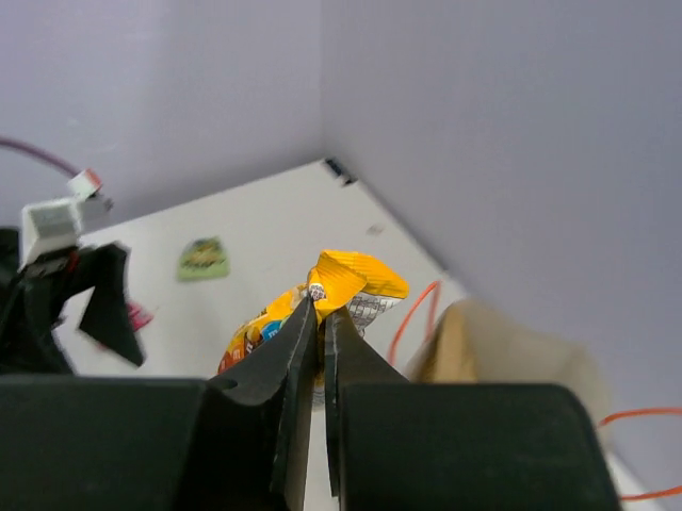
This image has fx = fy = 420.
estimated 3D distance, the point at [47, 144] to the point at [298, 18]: 515 millimeters
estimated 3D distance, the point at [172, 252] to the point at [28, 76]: 358 millimeters
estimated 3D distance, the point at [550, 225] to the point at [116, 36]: 730 millimeters
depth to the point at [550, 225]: 544 millimeters
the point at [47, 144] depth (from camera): 729 millimeters
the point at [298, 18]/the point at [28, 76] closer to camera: The point at [28, 76]
